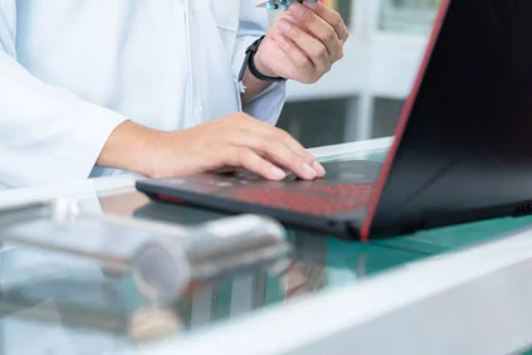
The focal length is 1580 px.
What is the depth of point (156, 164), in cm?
166.1
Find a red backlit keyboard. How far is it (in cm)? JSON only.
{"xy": [308, 198], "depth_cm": 149.5}
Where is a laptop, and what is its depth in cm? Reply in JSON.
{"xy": [476, 105], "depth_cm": 142.9}
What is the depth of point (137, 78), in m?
2.042
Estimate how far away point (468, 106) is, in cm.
142.1
